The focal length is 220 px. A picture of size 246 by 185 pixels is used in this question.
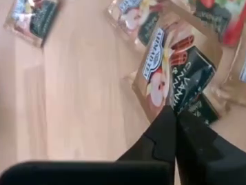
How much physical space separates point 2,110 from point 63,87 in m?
0.095

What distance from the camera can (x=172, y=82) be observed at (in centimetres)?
10.8

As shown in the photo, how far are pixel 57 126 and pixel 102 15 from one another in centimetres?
12.4

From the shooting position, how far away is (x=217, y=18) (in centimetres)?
17.4

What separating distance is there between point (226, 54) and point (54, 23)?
0.638 feet

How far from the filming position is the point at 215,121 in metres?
0.167

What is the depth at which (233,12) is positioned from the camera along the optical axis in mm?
168

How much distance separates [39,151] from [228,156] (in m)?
0.227

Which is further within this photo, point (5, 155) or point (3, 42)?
point (3, 42)

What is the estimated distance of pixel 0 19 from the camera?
12.41 inches

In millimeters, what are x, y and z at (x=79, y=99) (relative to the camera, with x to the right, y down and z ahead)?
(-43, 6, 234)

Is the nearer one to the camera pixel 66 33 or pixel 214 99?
pixel 214 99

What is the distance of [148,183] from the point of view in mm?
35

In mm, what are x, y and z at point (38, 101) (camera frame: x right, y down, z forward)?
(-92, 10, 261)

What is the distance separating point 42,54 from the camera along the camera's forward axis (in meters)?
0.269

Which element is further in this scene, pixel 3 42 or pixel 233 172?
pixel 3 42

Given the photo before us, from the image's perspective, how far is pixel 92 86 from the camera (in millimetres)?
229
